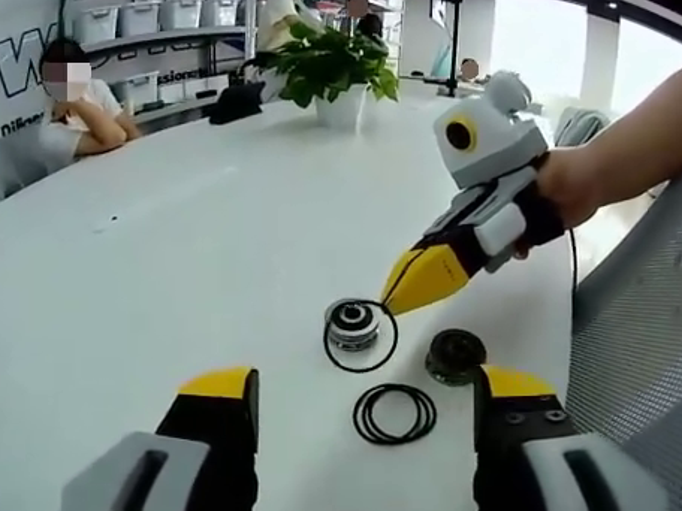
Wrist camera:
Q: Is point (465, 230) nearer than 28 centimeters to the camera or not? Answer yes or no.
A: Yes.
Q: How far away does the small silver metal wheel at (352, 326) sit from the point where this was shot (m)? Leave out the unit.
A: 0.230
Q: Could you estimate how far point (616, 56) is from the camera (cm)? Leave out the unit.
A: 268.2
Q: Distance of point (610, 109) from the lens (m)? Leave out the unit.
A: 3.163
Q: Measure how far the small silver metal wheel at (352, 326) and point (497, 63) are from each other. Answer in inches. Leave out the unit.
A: 210.1
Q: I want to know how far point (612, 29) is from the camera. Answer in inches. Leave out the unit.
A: 98.3
